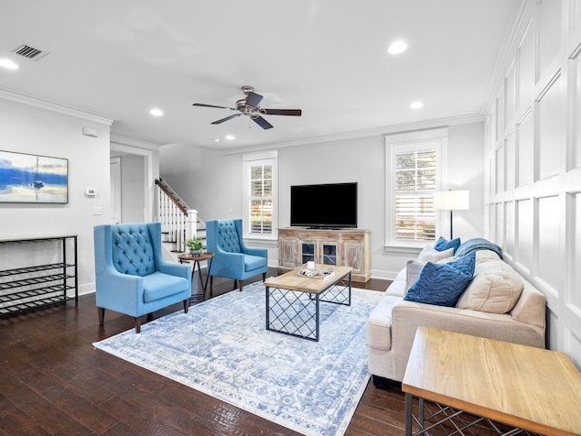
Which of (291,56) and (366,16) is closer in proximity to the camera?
(366,16)

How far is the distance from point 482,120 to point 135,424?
5405mm

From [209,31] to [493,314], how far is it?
9.45ft

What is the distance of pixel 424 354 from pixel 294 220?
4792 millimetres

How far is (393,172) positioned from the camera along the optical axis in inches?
204

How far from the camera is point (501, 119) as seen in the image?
2978 millimetres

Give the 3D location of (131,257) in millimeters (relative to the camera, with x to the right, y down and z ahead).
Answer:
(-1839, 459, 3407)

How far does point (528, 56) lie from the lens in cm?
206

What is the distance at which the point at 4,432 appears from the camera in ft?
5.40

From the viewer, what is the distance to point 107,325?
10.4 feet

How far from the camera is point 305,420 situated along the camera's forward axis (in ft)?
5.61

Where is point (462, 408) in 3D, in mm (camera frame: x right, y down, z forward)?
(593, 654, 1019)

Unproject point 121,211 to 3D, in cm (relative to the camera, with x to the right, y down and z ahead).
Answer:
(-409, -17, 713)

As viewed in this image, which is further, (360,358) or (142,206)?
(142,206)

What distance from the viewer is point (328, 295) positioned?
13.8 feet

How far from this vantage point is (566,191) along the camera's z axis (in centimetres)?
136

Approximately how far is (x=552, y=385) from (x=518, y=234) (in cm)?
149

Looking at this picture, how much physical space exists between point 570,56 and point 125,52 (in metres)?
3.19

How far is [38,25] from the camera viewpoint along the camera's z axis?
232 centimetres

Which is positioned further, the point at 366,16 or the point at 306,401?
the point at 366,16

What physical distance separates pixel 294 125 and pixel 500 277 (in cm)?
397

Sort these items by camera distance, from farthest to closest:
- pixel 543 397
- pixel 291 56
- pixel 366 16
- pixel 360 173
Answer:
pixel 360 173, pixel 291 56, pixel 366 16, pixel 543 397

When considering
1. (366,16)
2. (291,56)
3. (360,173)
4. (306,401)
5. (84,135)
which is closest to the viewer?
(306,401)
